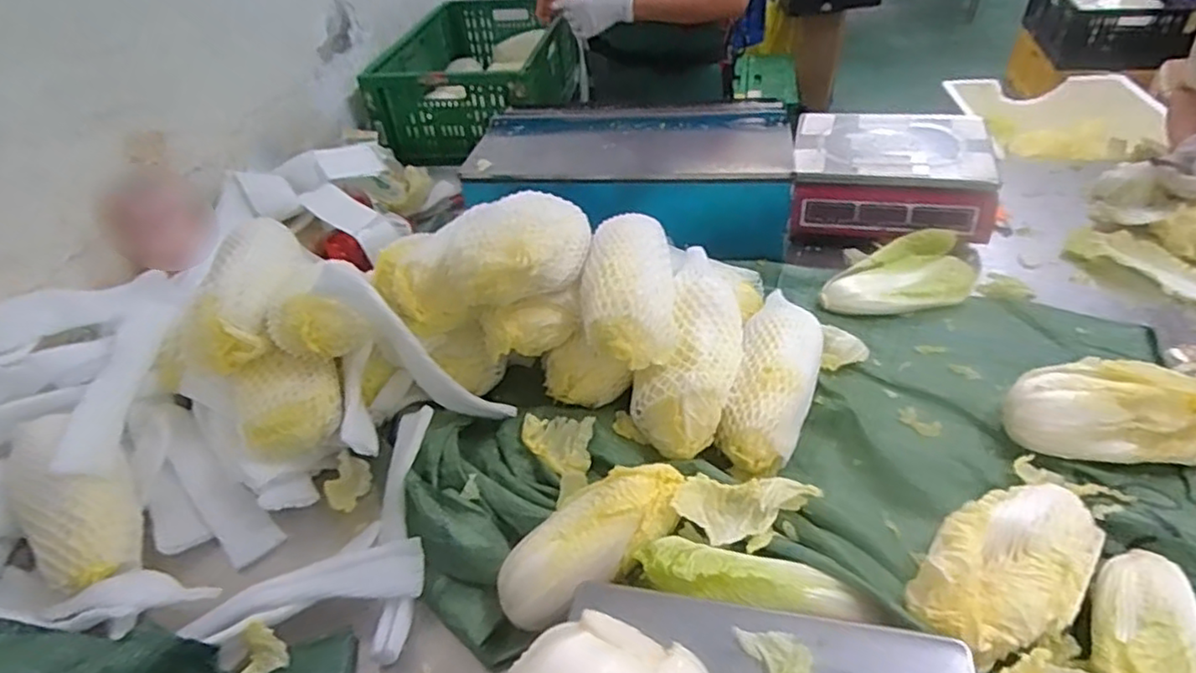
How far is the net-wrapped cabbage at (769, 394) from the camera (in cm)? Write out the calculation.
Endpoints: (794, 304), (748, 476)
Real size: about 20.7 cm
Size in pixels = sqrt((794 - 748)^2 + (476 - 304)^2) = 178 px
Focal length: about 650 px
Distance = focal length * real size / size in pixels = 650 * 20.7 / 178 = 75.6 cm
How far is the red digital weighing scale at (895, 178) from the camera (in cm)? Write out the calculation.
Endpoints: (792, 181), (1000, 182)
Real size: about 33.5 cm
Size in pixels = sqrt((1000 - 792)^2 + (182 - 181)^2) = 208 px
Distance = focal length * real size / size in pixels = 650 * 33.5 / 208 = 104.7 cm
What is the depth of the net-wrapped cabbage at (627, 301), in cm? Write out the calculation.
Endpoints: (632, 213), (632, 371)
Real size: about 17.9 cm
Size in pixels = 371 - 213 = 158 px
Distance = focal length * real size / size in pixels = 650 * 17.9 / 158 = 73.6 cm
